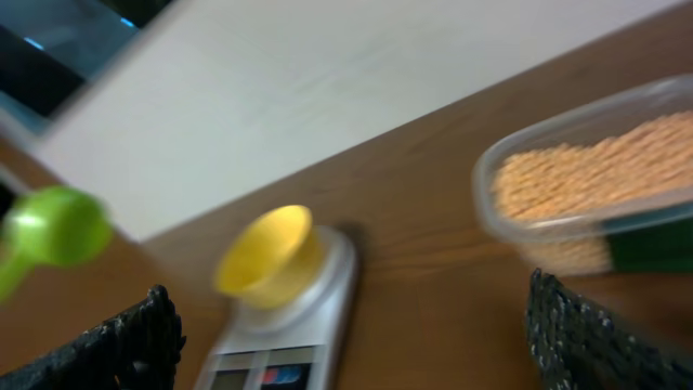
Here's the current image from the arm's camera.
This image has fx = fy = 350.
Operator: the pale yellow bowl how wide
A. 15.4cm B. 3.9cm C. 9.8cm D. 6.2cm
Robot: C. 9.8cm
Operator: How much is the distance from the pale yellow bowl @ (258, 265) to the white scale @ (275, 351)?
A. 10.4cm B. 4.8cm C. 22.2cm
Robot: A. 10.4cm
